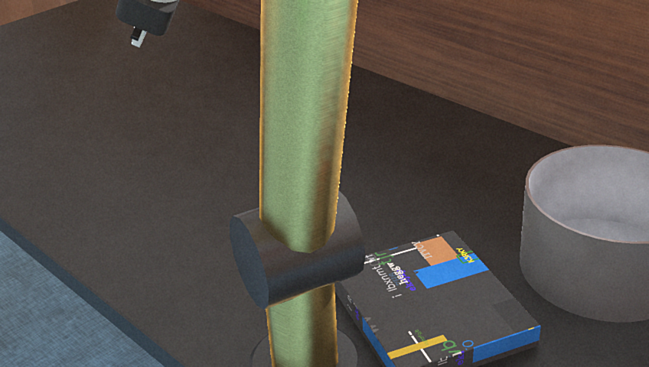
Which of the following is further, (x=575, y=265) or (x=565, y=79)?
(x=565, y=79)

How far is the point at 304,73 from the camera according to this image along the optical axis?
19.33 inches

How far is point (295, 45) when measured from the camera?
0.48 meters

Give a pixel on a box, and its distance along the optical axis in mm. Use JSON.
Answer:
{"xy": [435, 306], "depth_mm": 770}

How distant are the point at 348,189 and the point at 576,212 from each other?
26.1 centimetres

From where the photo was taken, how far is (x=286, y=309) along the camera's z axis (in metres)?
0.64

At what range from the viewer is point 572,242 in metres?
0.75

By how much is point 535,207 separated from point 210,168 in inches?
17.00

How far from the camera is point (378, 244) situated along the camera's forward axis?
89.6 cm

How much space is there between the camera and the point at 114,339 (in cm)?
174.7

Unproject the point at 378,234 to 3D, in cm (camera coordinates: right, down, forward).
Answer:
(5.9, 5.6, 91.1)

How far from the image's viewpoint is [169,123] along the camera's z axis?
114.4 centimetres

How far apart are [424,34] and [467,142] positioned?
283mm

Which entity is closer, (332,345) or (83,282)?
(332,345)

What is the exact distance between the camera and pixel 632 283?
0.75 m

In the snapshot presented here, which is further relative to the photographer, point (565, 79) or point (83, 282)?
point (565, 79)

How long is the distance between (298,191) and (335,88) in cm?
8.6

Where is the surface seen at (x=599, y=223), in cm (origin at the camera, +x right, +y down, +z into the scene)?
(30.0, 4.4, 90.3)
